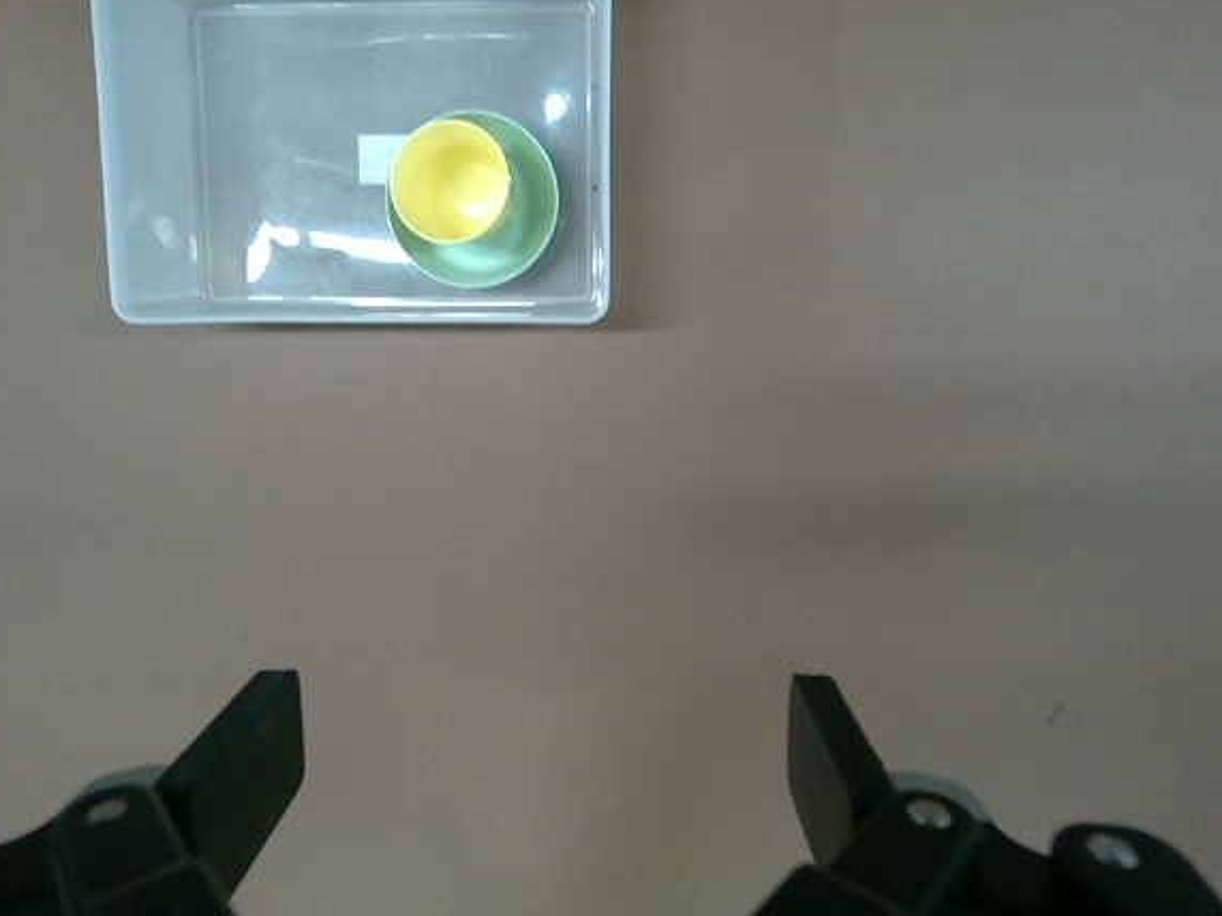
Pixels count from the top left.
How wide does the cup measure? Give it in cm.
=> 7.6
